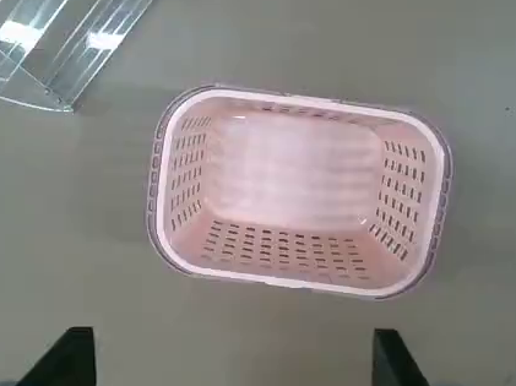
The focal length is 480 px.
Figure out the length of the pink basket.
30.2 centimetres
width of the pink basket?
19.7 centimetres
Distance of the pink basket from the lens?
50.3 centimetres
